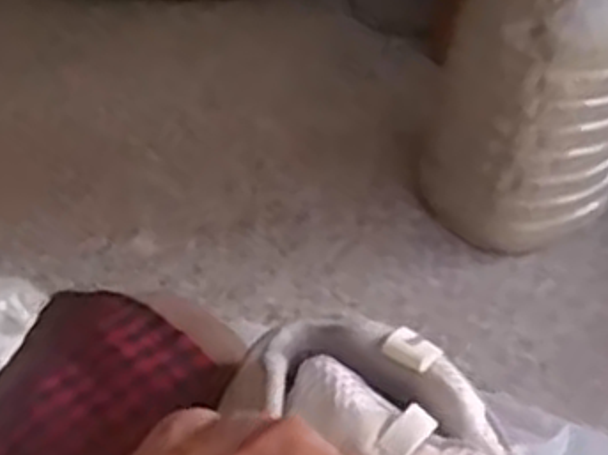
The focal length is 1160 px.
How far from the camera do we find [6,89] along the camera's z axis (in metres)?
1.409

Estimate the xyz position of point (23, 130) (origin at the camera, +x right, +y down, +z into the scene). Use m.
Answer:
(-0.333, -0.115, 1.351)

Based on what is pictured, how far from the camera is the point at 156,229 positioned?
121.9 centimetres

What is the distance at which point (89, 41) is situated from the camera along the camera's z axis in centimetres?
151.9

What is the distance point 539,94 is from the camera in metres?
1.154

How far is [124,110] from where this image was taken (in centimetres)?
139.1

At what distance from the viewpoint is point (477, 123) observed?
1.211 meters

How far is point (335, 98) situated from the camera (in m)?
1.490

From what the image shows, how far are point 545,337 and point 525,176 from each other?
0.161 metres

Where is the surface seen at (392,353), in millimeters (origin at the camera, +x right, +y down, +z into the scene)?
(30, 44, 416)

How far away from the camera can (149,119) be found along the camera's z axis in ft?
4.534

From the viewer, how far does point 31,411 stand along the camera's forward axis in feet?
1.435

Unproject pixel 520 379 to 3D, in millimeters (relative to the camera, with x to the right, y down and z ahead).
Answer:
(203, 143, 1141)
